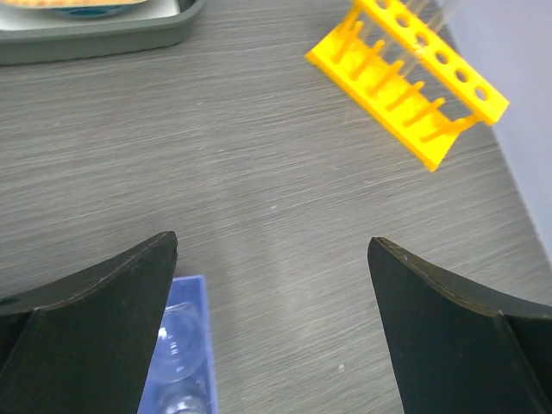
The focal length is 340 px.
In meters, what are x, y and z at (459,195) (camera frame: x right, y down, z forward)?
(0.254, -0.016, 0.468)

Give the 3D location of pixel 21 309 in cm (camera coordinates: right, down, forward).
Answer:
(-5.3, 2.1, 6.9)

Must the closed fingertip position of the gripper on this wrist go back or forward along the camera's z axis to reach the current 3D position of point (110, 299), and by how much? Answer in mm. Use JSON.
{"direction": "back", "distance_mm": 56}

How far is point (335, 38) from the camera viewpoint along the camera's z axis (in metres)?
0.460

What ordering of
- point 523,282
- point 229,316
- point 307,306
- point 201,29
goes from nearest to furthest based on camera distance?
point 229,316
point 307,306
point 201,29
point 523,282

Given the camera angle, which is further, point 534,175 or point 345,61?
point 534,175

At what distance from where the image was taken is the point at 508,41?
49.0cm

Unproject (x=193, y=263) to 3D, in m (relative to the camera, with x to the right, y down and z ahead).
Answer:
(-0.089, 0.060, 0.358)

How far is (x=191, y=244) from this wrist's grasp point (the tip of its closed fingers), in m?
0.232

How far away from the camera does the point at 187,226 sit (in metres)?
0.366

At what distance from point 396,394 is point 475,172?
12.67 inches

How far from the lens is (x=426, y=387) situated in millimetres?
93

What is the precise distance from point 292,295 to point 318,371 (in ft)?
0.279

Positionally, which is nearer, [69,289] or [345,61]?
[69,289]

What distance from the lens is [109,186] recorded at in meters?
0.355

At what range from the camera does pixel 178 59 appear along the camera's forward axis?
0.410 m

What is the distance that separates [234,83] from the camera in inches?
16.58

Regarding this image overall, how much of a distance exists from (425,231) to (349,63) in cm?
24.6

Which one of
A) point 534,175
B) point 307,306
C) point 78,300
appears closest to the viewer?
point 78,300

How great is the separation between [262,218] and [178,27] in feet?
0.763

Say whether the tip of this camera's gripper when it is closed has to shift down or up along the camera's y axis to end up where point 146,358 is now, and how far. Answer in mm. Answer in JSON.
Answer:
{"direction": "down", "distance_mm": 35}

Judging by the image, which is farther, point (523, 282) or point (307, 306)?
point (523, 282)

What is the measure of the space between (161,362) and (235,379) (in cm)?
9.5

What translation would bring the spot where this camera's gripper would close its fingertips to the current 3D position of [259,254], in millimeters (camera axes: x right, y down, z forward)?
(-18, 35, 229)

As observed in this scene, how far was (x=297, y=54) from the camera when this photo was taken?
1.495 ft

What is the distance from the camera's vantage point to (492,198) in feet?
1.578

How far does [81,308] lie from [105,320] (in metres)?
0.013
